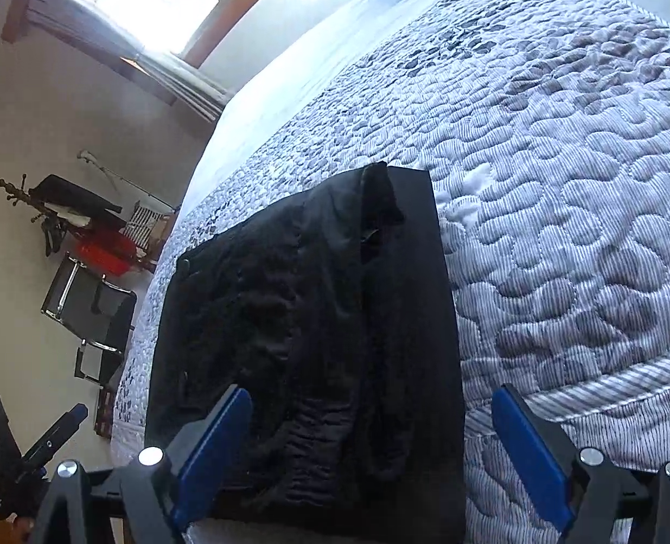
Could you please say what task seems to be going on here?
Folding a piece of clothing
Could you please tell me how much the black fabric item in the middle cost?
I'm sorry, but its price can't be determined from the photo.
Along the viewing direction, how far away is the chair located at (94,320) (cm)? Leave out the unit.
184
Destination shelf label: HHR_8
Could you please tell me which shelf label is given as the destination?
The destination shelf label is HHR_8.
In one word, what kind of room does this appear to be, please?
Bedroom
